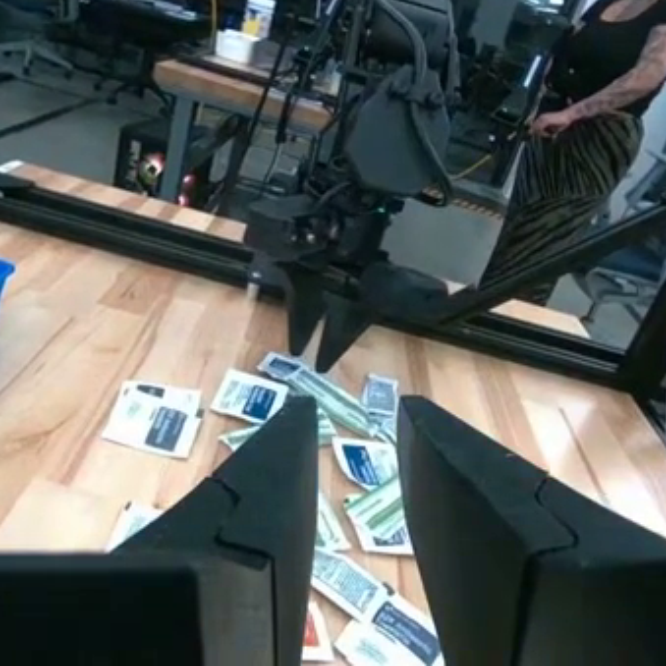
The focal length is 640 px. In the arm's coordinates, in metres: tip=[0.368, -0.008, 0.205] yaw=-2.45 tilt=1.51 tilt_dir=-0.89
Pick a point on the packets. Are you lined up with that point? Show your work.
Packets: at (338, 452)
Spot straight below the gripper: below the image
Error right in the image ≈ 0.057 m
Error up in the image ≈ 0.285 m
Image right, in the arm's axes = (cos(yaw), sin(yaw)) = (cos(-2.45), sin(-2.45)) = (-0.770, -0.638)
Image up, in the arm's axes = (-sin(yaw), cos(yaw)) = (0.638, -0.770)
Move = error right · image right + error up · image up = 0.057 · (-0.770, -0.638) + 0.285 · (0.638, -0.770) = (0.138, -0.256) m
New position = tip + move = (0.368, -0.008) + (0.138, -0.256) = (0.506, -0.264) m
Distance to move = √(0.138² + (-0.256)²) = 0.291 m
Lined up (within 0.02 m)? 0.291 ≥ 0.02, so no
